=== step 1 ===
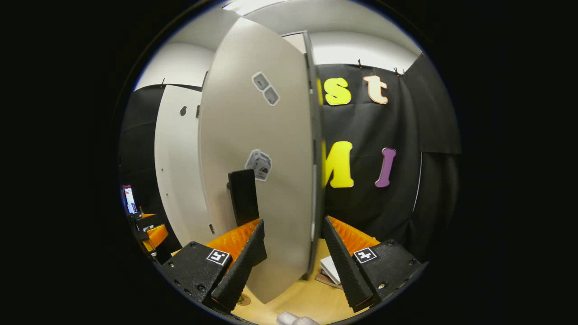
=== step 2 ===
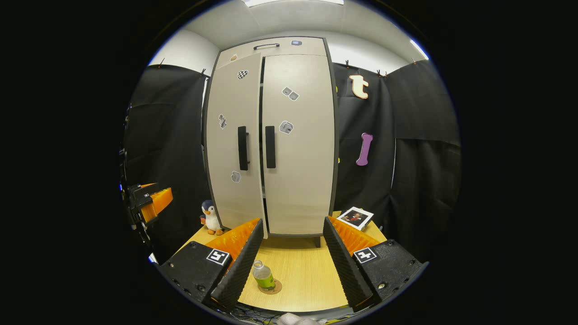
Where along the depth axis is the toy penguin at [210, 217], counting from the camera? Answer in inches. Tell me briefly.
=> Somewhere near 23.3 inches.
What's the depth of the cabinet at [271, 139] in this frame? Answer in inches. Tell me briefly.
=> Roughly 16.3 inches.
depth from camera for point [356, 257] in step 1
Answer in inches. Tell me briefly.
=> The depth is 2.5 inches.
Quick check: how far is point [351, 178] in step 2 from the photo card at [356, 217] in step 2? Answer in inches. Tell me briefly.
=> Around 18.6 inches.
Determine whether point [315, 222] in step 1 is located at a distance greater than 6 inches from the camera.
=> Yes.
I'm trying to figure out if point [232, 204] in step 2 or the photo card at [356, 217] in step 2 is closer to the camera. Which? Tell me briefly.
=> Point [232, 204] in step 2.
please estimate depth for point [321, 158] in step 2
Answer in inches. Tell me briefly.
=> 17.6 inches, roughly.
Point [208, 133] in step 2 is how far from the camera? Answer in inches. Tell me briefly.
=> Roughly 17.5 inches.
